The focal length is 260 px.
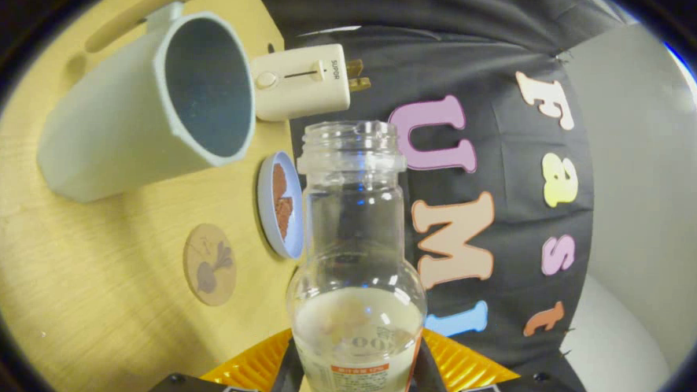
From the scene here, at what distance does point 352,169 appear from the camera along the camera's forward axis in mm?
91

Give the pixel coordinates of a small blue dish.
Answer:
[281,205]

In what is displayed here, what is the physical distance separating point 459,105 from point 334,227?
3.260 feet

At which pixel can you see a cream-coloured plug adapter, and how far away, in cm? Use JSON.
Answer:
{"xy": [302, 80], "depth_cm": 37.5}

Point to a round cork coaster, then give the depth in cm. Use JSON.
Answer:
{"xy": [211, 263], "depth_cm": 21.7}

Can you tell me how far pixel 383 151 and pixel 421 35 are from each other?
1143mm

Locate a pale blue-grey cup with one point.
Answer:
[144,107]

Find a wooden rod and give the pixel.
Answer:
(149, 5)

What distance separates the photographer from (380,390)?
0.085 meters

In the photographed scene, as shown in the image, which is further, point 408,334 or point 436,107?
point 436,107

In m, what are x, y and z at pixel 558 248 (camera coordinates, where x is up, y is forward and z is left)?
(-0.237, 0.864, -0.954)

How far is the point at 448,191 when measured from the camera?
0.859 metres

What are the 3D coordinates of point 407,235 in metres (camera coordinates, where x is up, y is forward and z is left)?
(-0.151, 0.844, -0.200)

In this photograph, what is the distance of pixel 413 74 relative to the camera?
2.893 feet

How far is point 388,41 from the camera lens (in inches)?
34.63

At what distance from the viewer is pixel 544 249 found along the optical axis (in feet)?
2.820

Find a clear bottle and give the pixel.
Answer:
[355, 271]

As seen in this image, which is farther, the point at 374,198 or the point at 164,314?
the point at 164,314

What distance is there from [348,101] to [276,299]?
15.30 inches

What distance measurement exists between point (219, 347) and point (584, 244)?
1.481 meters

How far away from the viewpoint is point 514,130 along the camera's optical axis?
88.6 centimetres

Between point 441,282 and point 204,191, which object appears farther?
point 441,282

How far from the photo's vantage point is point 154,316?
0.115m
